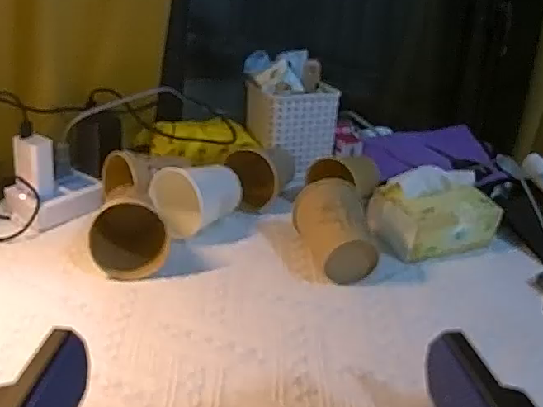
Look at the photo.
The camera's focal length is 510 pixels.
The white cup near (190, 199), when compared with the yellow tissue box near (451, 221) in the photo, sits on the left.
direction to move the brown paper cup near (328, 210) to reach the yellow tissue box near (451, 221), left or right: right
